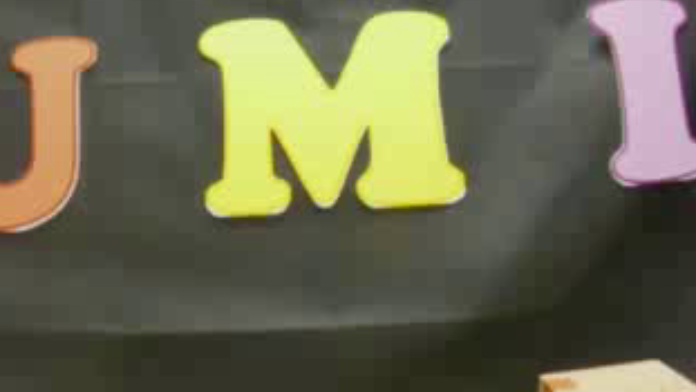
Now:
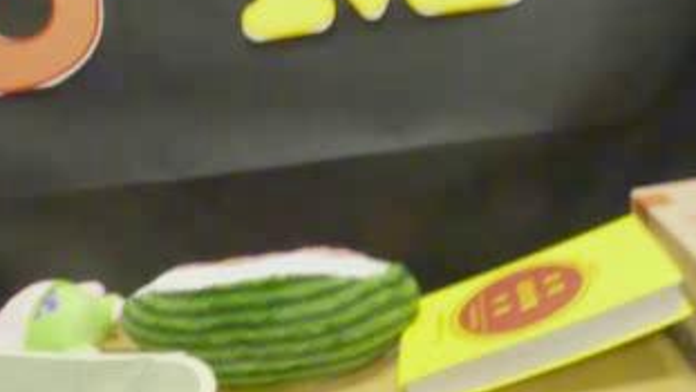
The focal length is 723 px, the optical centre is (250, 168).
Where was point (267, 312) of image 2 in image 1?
out of view
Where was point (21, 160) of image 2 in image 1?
out of view
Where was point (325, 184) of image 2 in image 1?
[263, 356]
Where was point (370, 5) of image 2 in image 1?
[323, 195]
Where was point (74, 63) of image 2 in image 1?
[45, 214]
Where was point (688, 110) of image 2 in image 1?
[599, 304]
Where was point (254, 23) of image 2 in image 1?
[216, 200]
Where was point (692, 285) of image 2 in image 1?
out of view
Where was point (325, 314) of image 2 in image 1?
out of view
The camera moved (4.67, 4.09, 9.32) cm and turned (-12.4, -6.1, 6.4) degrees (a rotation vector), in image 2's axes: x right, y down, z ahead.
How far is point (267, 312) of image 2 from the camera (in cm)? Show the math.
In image 1: out of view, so can't triangulate
Depth by eye ≈ 66.2 cm
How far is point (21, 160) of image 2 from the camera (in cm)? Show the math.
In image 1: out of view, so can't triangulate
Depth by eye ≈ 100.4 cm
